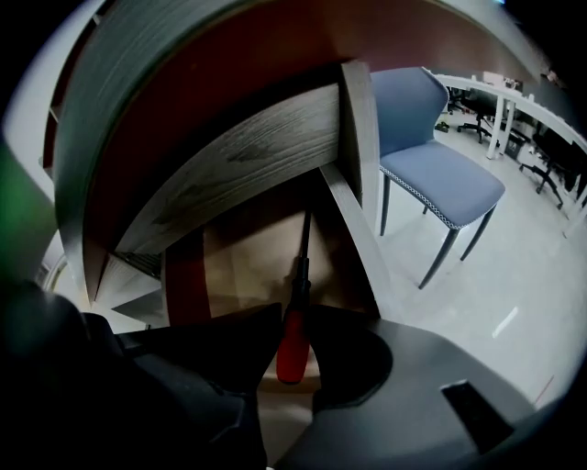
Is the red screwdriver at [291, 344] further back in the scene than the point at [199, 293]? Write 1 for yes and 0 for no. 0
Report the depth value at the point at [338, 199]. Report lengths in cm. The camera is 7.7 centimeters from the point at [338, 199].
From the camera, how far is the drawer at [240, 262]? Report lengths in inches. I'd estimate 5.7 inches.
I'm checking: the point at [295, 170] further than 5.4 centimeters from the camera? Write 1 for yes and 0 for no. 1
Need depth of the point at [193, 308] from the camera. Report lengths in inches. Roughly 5.0 inches from the viewpoint.
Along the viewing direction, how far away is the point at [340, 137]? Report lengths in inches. Its depth is about 2.5 inches.
